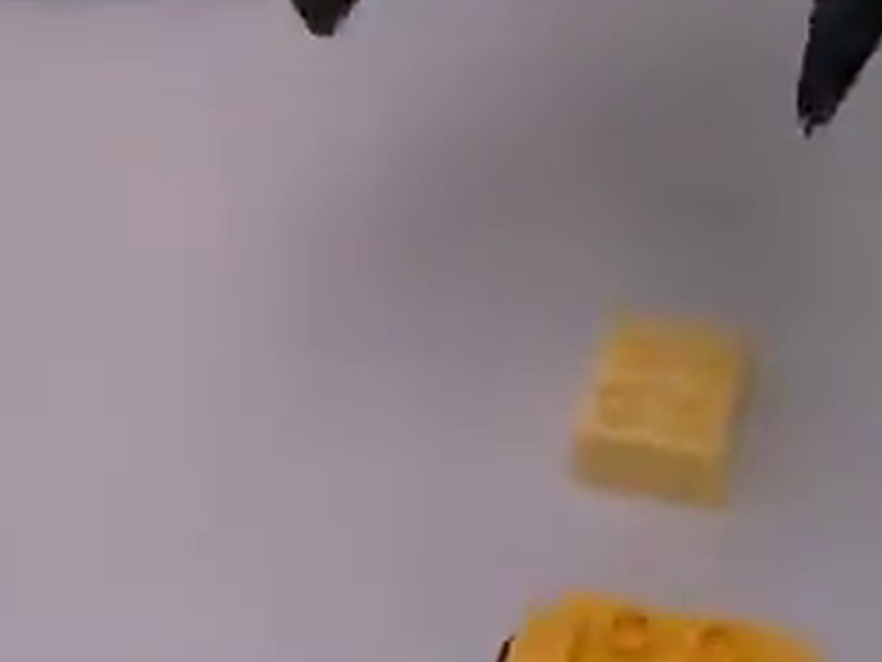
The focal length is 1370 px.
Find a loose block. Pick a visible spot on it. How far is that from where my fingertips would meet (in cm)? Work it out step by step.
Where the fingertips would meet: pixel (306, 646), depth ≈ 9.5 cm
Loose block: pixel (663, 404), depth ≈ 30.9 cm
Ahead = object depth − fingertip depth = 30.9 − 9.5 = 21.4 cm
Right of the fingertips ≈ 8.2 cm
Down from the fingertips ≈ 2.3 cm
Distance = √(ahead² + right² + down²) = √(21.4² + 8.2² + 2.3²) = 23.0 cm
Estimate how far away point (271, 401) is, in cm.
35.3
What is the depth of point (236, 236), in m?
0.41
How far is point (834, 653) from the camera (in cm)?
26.9
